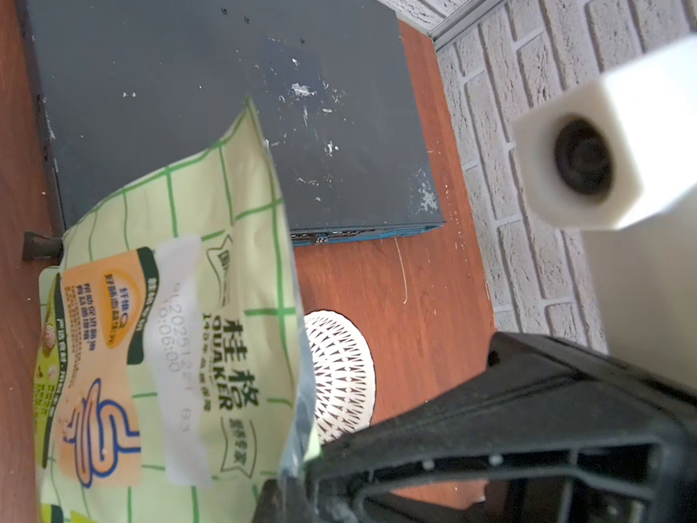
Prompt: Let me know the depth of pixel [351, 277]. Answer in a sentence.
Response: Looking through the camera, pixel [351, 277] is about 411 millimetres away.

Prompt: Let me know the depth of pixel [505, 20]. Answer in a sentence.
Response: Looking through the camera, pixel [505, 20] is about 682 millimetres away.

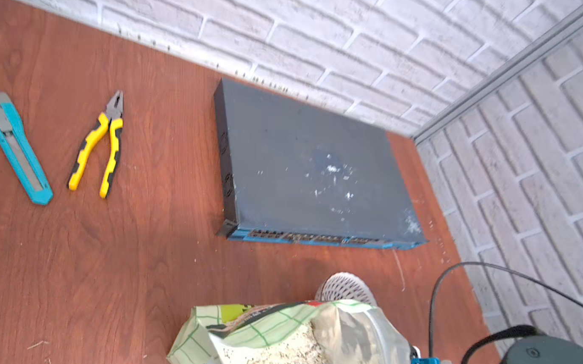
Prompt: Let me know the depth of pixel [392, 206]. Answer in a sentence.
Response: Looking through the camera, pixel [392, 206] is about 626 millimetres away.

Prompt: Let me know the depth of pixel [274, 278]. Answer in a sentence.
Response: Looking through the camera, pixel [274, 278] is about 440 millimetres away.

